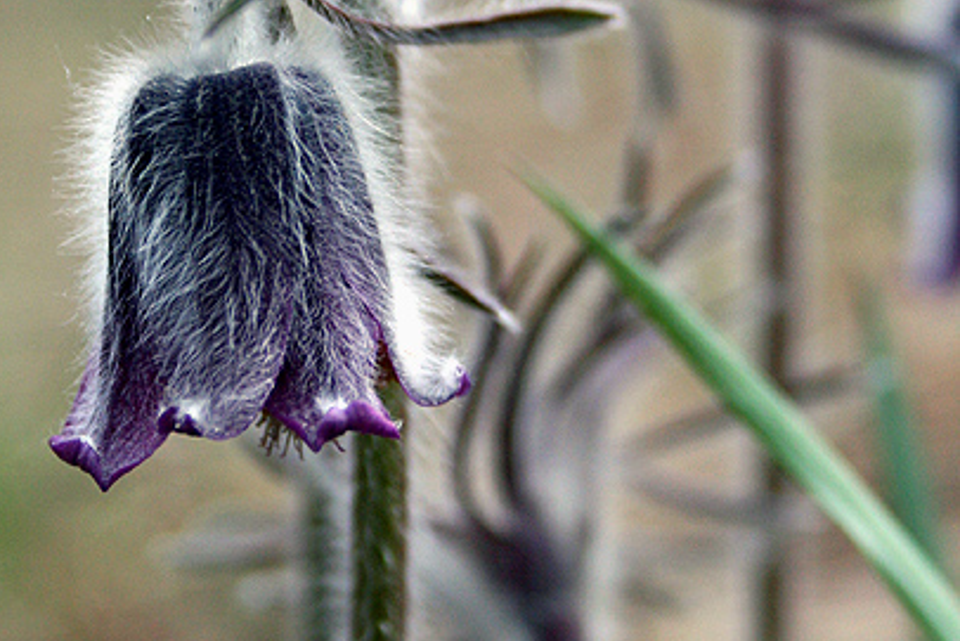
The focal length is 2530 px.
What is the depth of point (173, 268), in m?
0.149
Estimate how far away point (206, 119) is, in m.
0.150
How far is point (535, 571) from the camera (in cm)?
19.8
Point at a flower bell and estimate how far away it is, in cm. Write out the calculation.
Location: (240, 275)
Edges: (221, 436), (263, 62)
Apparent span = √((263 − 221)² + (436 − 62)²) = 376 px
Actual span ≈ 2.2 cm
Depth = focal length × actual span ÷ apparent span = 2530 × 2.2 ÷ 376 = 14.8 cm
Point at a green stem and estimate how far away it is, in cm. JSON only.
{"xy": [769, 478], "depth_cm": 22.6}
